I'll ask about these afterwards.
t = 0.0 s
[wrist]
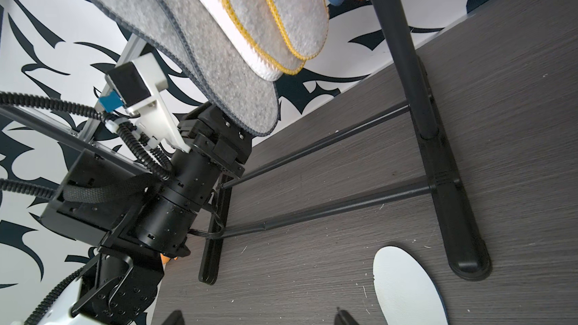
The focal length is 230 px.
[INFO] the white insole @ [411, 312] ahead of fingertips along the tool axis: 5.6 inches.
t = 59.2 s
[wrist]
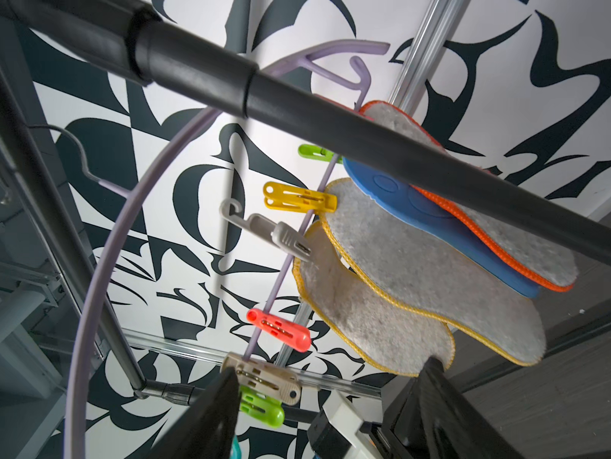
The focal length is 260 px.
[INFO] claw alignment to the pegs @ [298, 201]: 1.1 inches to the left and 0.9 inches up.
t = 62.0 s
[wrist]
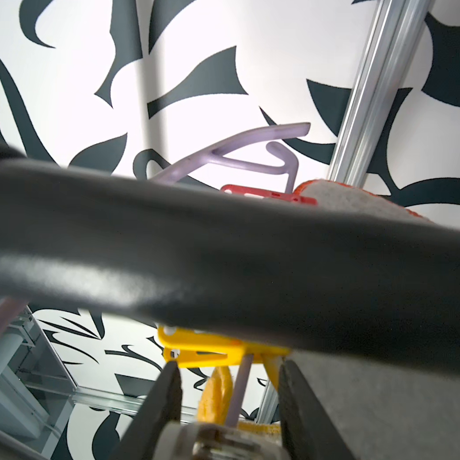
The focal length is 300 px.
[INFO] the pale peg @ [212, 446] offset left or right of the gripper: 0.2 inches to the left.
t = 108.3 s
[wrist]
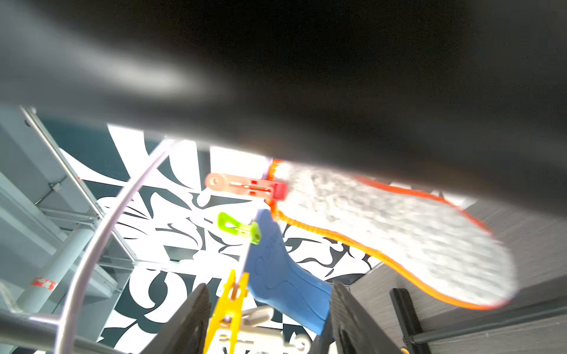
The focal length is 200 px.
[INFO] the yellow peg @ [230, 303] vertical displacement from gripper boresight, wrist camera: 0.5 inches down.
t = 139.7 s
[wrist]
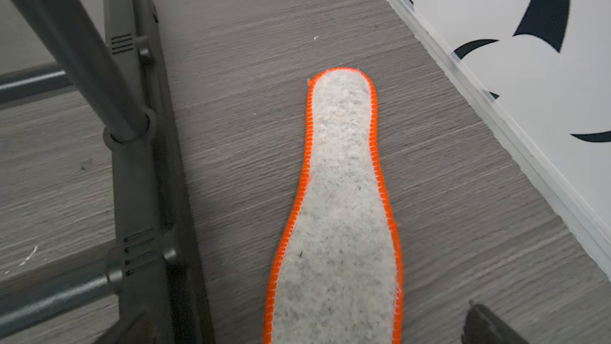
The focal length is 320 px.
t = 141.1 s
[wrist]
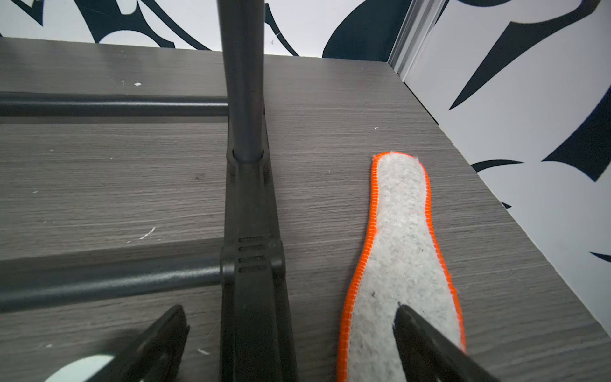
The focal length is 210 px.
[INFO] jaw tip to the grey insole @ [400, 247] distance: 4.3 inches.
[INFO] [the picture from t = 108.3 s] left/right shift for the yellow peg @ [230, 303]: 0.9 inches to the left.
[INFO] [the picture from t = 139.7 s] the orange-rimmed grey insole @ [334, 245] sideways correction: 0.4 inches to the right.
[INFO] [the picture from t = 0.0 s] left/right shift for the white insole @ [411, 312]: 7.7 inches to the right.
